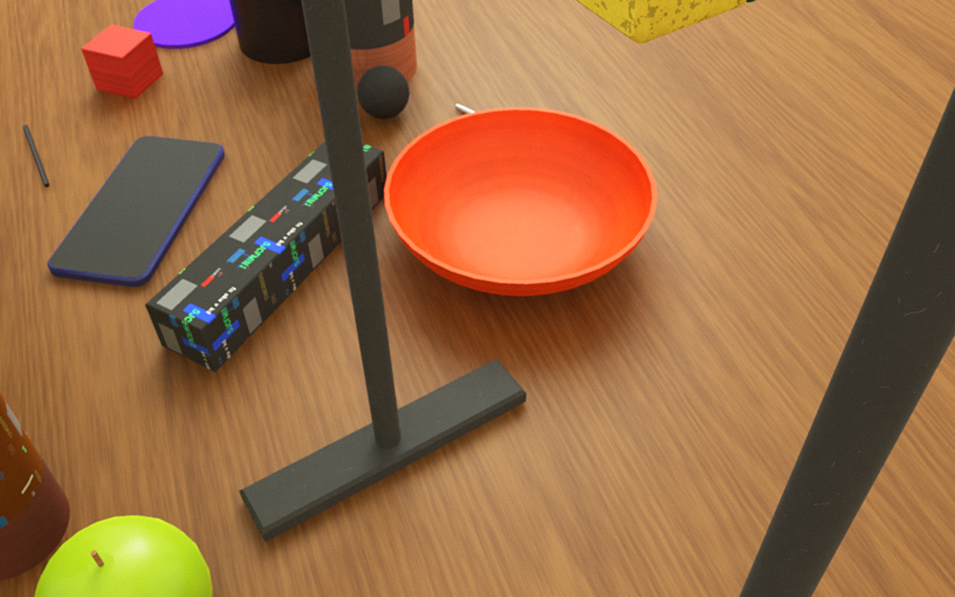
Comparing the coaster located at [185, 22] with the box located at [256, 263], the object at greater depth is the coaster.
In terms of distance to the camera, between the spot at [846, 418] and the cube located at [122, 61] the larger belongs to the cube located at [122, 61].
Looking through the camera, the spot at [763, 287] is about 58.4 cm away.
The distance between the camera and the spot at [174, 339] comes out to 54.2 cm.
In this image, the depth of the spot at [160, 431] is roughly 51.5 cm.
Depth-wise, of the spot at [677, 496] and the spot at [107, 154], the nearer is the spot at [677, 496].
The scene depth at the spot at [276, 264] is 55.9 cm.
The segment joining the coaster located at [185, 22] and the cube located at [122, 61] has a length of 11.7 cm.
